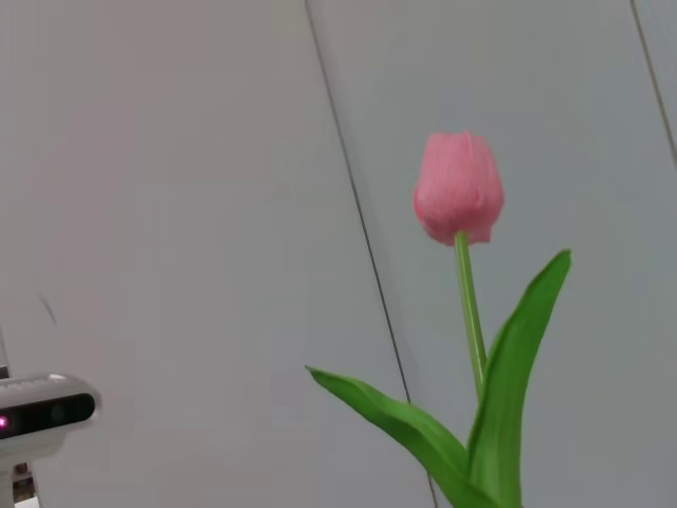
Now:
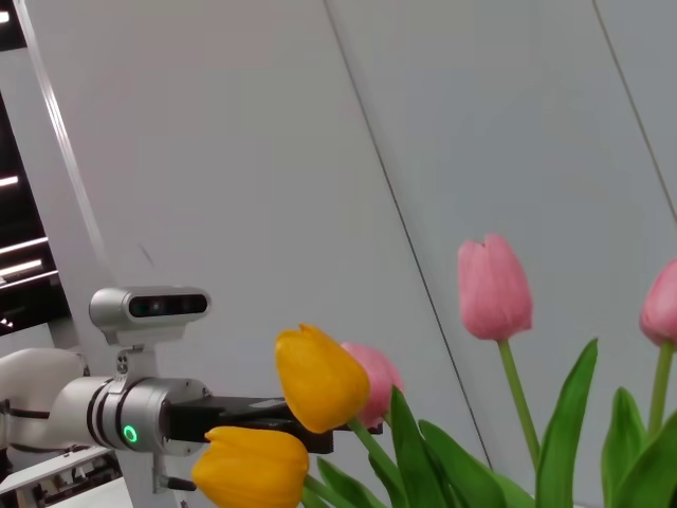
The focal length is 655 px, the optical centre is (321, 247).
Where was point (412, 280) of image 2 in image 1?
[385, 356]
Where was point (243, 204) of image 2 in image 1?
[182, 250]
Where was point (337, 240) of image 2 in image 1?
[297, 302]
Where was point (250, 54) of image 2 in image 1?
[206, 63]
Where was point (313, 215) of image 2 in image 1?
[270, 268]
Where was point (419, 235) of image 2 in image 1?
[398, 302]
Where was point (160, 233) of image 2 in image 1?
[71, 281]
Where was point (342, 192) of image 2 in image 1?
[308, 242]
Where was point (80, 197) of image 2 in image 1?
out of view
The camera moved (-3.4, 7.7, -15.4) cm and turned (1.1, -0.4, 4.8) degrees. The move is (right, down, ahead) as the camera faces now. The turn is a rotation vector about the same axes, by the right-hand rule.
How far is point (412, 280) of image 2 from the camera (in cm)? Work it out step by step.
In image 1: (385, 356)
Lens distortion: small
Corrected for the turn = (385, 356) rotated by (-1.1, 0.4, -4.8) degrees = (399, 363)
Disparity in y = 363 - 280 = 83 px
Pixels from centre = 363 - 247 = 116 px
Depth = (focal length * move down - pixels from centre * move ahead) / disparity = (655 * 7.7 - 116 * (-15.4)) / 83 = (5043.5 - (-1786.4)) / 83 = 6829.9 / 83 = 82.3 cm
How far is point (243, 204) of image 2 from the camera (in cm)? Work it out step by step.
In image 1: (182, 250)
Lens distortion: small
Corrected for the turn = (182, 250) rotated by (-1.1, 0.4, -4.8) degrees = (188, 274)
Disparity in y = 274 - 204 = 70 px
Pixels from centre = 274 - 247 = 27 px
Depth = (focal length * move down - pixels from centre * move ahead) / disparity = (655 * 7.7 - 27 * (-15.4)) / 70 = (5043.5 - (-415.8)) / 70 = 5459.3 / 70 = 78.0 cm
